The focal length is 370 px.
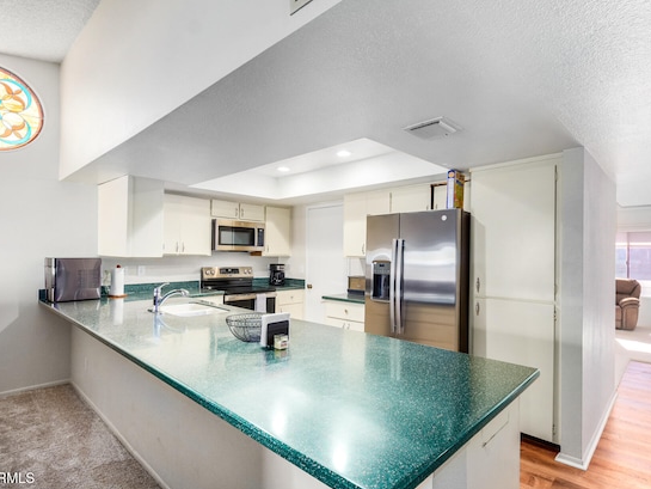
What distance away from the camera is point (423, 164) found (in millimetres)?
3287

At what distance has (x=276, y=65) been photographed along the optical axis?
1328 millimetres

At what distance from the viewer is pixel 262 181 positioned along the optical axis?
4553 mm

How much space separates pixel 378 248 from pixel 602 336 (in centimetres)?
191

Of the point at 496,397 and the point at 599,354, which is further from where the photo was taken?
the point at 599,354

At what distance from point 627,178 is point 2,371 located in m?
5.91

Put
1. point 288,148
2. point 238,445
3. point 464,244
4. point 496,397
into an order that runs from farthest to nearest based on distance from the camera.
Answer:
point 464,244, point 288,148, point 238,445, point 496,397

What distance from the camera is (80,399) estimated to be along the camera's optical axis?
129 inches

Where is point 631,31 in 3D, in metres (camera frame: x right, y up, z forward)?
(0.95, 0.66, 1.13)

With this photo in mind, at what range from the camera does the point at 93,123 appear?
2691mm

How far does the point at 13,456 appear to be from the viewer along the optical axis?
7.78 feet

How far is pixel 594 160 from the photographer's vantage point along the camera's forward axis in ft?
8.32

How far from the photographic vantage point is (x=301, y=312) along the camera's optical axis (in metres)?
5.12

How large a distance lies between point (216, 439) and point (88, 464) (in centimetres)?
131

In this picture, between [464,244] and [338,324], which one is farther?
[338,324]

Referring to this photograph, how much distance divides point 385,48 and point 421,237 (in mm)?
1934

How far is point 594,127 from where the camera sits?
6.41 ft

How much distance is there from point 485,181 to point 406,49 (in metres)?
1.85

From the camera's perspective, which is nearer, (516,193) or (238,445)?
(238,445)

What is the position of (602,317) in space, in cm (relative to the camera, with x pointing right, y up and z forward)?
(221, -58, 289)

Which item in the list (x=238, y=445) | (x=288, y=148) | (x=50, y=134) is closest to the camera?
(x=238, y=445)

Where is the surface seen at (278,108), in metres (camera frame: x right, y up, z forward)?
(-0.22, 0.64, 1.73)

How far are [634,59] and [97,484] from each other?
321 centimetres
